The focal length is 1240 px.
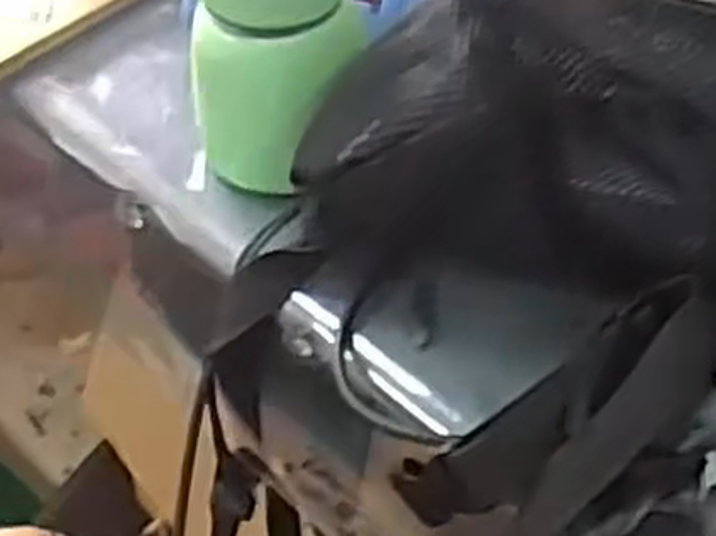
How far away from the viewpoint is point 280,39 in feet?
1.781

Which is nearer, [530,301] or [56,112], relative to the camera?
[530,301]

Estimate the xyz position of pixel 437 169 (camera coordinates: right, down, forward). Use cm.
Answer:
(3.1, -3.8, 47.9)

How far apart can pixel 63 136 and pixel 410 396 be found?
23.8cm

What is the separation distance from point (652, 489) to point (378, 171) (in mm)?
158

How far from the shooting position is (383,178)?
486 mm

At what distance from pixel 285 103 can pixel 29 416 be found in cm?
96.9

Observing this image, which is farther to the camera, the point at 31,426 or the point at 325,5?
the point at 31,426

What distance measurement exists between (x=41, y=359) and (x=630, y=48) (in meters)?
1.089

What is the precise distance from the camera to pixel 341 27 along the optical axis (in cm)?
53.8

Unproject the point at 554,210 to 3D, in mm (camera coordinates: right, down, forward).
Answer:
(77, -23, 492)

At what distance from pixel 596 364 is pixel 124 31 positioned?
33.7cm

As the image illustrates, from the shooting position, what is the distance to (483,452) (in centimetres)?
45.9

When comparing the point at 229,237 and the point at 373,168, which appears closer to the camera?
the point at 373,168

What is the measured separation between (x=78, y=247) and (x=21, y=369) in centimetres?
15.9

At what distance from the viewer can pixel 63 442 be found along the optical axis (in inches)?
54.96

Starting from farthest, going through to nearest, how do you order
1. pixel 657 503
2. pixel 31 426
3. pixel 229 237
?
pixel 31 426, pixel 229 237, pixel 657 503

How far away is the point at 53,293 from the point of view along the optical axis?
4.757 feet

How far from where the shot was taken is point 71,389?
1429mm

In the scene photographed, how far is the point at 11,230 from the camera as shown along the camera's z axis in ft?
4.908

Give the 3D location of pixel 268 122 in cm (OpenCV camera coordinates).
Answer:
(-4.1, -6.6, 55.8)

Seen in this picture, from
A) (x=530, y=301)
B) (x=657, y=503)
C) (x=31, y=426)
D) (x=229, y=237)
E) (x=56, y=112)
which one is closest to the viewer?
(x=657, y=503)

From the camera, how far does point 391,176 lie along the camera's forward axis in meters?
0.485
